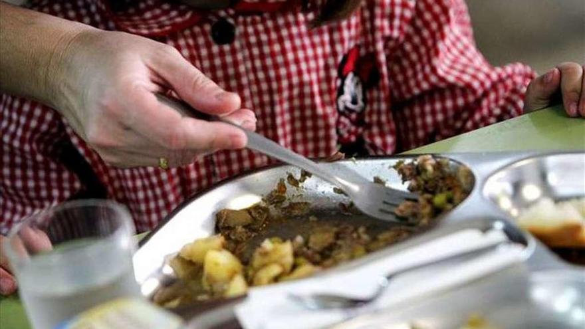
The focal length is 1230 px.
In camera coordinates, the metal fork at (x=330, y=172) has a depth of 0.81 metres.
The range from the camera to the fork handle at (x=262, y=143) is 0.76 metres.
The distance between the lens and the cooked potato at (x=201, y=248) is 0.76 metres.
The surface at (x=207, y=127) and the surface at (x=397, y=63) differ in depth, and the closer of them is the surface at (x=207, y=127).
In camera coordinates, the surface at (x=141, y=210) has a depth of 0.97 metres.
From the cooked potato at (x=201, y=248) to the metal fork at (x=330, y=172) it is 0.11 metres.
